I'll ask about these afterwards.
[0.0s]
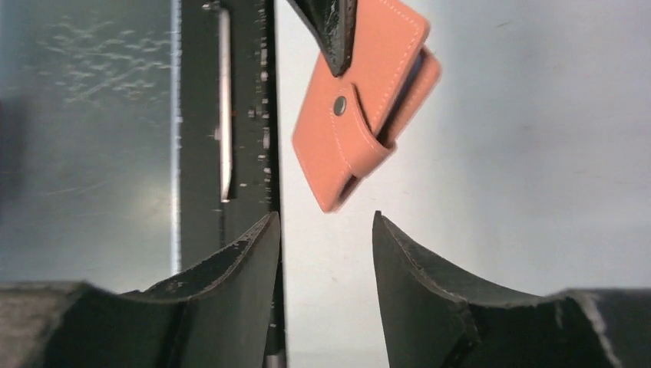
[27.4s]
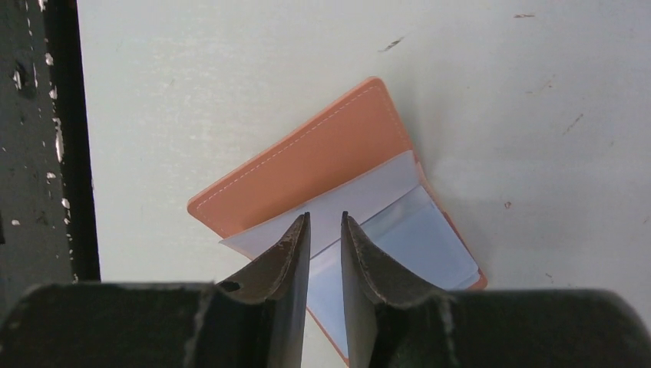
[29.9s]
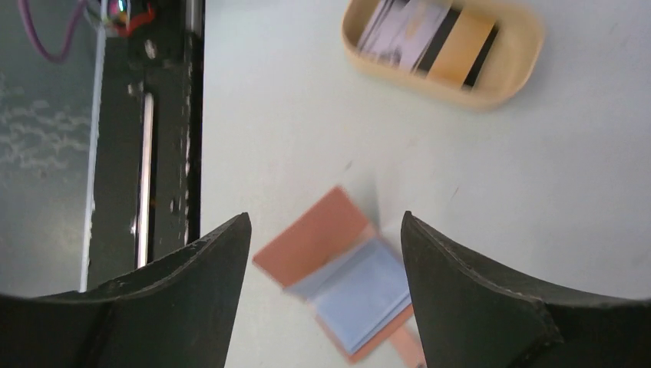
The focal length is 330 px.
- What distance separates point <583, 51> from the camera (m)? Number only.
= 0.341
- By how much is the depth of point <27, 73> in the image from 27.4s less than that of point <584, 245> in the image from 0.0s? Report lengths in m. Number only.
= 0.107
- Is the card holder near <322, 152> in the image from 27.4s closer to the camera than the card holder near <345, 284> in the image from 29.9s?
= Yes
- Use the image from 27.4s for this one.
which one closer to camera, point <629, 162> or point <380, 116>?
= point <380, 116>
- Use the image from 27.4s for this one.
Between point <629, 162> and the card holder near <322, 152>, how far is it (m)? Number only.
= 0.183
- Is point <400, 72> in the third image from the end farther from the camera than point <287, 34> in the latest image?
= No
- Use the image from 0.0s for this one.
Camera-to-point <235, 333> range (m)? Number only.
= 0.077
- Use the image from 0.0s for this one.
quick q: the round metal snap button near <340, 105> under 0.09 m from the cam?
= No
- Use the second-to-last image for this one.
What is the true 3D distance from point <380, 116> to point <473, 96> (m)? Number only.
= 0.064
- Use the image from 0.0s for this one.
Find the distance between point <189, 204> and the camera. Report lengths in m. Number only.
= 0.392
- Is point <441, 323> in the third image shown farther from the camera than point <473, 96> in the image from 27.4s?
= No
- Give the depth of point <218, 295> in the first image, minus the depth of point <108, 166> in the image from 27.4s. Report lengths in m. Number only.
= -0.124
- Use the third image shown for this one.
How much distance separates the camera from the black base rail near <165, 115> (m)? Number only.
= 0.391
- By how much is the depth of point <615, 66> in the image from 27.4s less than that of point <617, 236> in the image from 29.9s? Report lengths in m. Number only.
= 0.129
